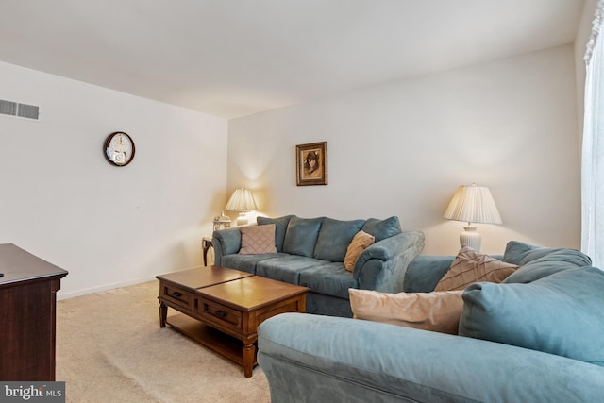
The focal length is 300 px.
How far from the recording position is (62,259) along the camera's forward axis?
3.36 metres

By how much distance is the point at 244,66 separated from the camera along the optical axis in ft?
9.84

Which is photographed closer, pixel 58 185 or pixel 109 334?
pixel 109 334

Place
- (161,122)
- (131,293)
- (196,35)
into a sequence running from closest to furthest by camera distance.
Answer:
(196,35), (131,293), (161,122)

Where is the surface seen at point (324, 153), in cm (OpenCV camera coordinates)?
(29, -62, 390)

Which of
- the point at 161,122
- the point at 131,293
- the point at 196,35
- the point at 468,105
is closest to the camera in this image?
the point at 196,35

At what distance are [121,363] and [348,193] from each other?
8.99ft

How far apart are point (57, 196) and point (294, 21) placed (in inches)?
123

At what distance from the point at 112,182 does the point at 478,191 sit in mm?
4043

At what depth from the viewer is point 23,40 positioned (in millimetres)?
2553

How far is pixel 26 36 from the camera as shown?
8.16 feet

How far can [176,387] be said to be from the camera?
1.81 meters

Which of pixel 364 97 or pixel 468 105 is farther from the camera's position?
pixel 364 97

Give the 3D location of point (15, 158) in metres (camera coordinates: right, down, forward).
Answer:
(-2.90, -0.44, 3.06)

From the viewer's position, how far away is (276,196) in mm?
4461

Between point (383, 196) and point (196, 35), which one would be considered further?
point (383, 196)

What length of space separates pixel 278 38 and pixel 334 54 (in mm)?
558

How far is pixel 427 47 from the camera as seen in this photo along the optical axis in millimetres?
2611

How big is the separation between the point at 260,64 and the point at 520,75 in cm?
239

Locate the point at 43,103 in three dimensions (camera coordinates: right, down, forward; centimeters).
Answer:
(-275, -105, 322)

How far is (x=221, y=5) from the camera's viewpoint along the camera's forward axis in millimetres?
2039

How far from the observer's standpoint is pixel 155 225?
418cm

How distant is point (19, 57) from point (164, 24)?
5.81 ft
